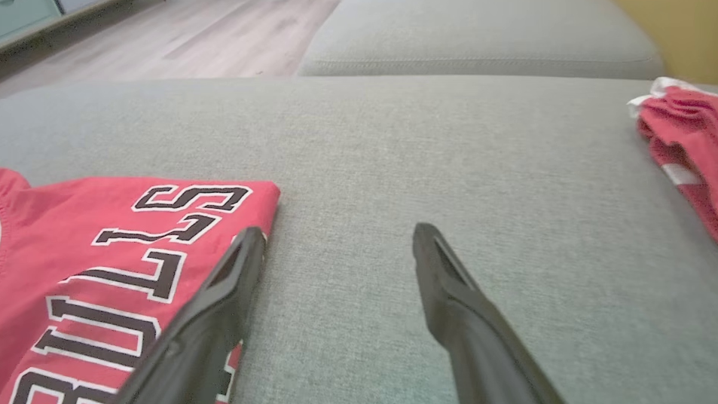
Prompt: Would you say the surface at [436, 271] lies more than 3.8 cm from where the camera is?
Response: yes

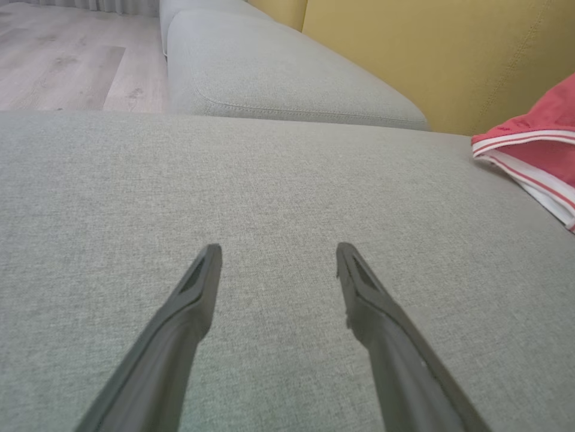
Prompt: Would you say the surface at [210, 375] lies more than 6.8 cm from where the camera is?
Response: yes

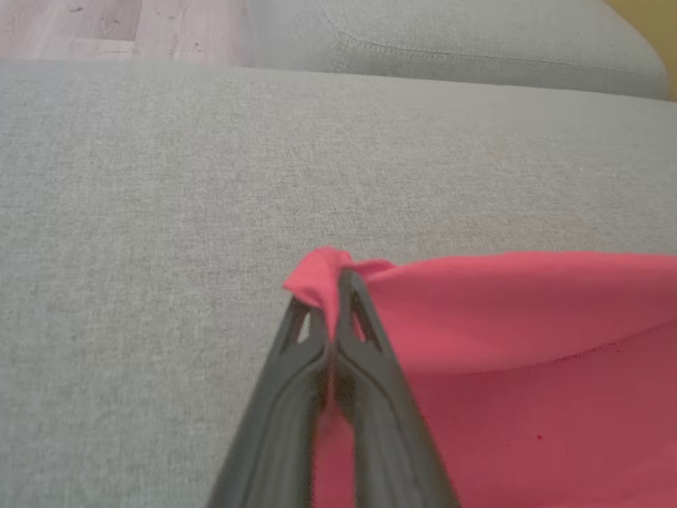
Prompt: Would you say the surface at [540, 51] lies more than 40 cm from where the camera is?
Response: yes

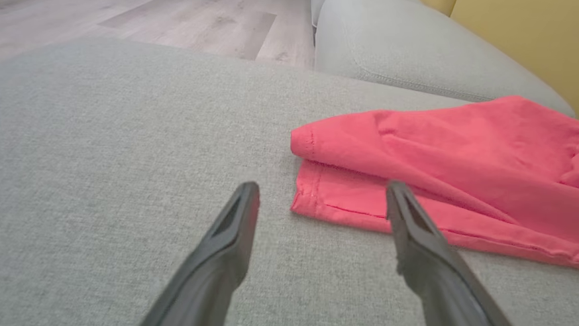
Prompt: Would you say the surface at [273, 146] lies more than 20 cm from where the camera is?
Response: yes

